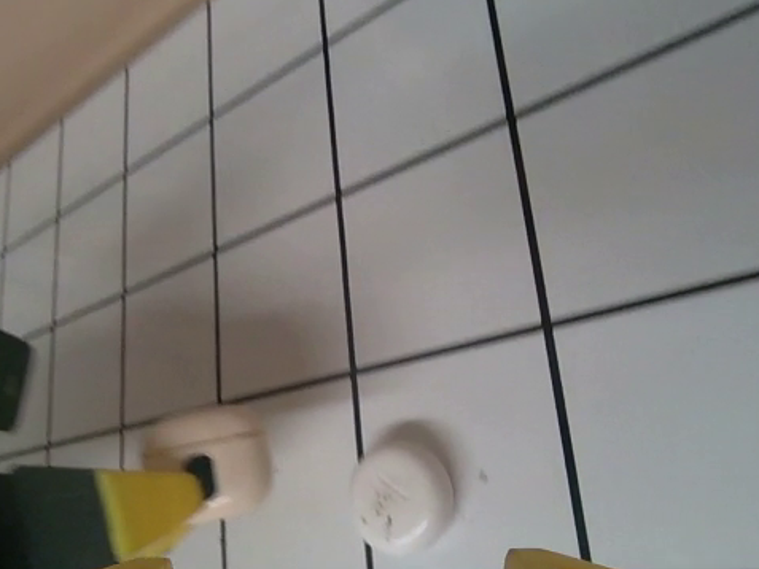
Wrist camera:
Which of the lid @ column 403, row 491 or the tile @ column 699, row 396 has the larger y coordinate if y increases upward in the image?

The tile.

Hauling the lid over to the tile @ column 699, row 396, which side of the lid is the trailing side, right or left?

Left.

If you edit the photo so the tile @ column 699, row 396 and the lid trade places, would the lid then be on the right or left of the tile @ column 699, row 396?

Right.

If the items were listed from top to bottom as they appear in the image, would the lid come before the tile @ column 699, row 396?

No.

